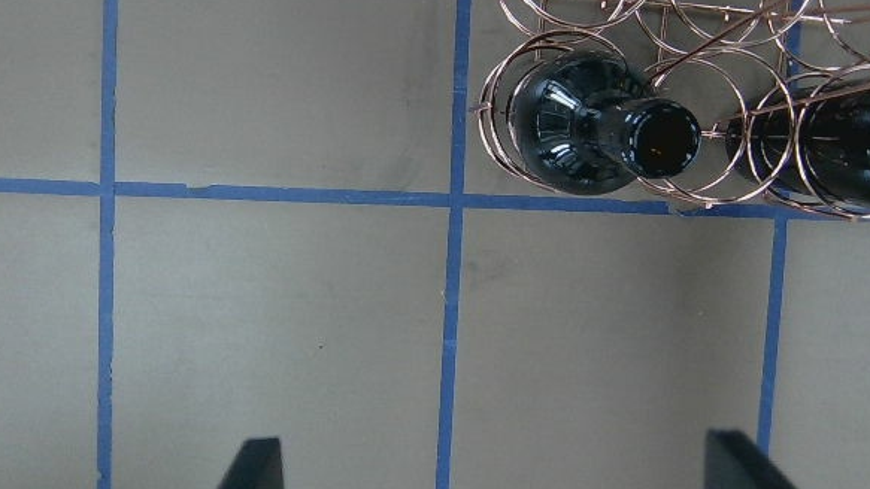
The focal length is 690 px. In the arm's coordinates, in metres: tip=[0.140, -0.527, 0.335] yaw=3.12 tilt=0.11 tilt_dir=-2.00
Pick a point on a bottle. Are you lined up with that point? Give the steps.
Bottle: pixel (591, 127)
Where the gripper would land: (436, 269)
Gap right in the image ≈ 0.062 m
Gap up in the image ≈ 0.083 m
Image right, in the arm's axes = (cos(yaw), sin(yaw)) = (cos(3.12), sin(3.12)) = (-1.000, 0.022)
Image up, in the arm's axes = (-sin(yaw), cos(yaw)) = (-0.022, -1.000)
Move = gap right · image right + gap up · image up = 0.062 · (-1.000, 0.022) + 0.083 · (-0.022, -1.000) = (-0.064, -0.082) m
Goal = tip + move = (0.140, -0.527) + (-0.064, -0.082) = (0.076, -0.609) m
Distance to move = √((-0.064)² + (-0.082)²) = 0.104 m
Lined up (within 0.02 m)? 0.104 ≥ 0.02, so no
